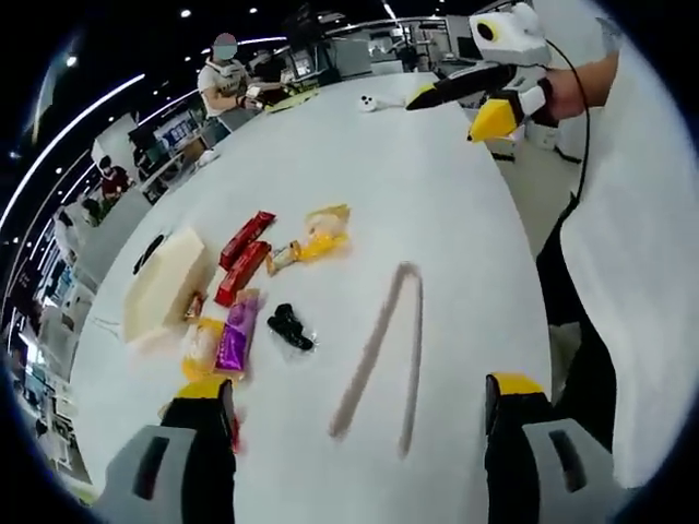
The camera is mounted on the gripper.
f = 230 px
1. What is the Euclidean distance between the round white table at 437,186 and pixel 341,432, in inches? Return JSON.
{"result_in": 10.8}
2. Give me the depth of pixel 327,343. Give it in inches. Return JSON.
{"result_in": 6.8}
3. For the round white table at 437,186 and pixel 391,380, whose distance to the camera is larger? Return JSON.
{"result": "round white table at 437,186"}
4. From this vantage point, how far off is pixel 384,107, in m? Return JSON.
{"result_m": 0.531}
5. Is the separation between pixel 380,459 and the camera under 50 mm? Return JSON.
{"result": false}
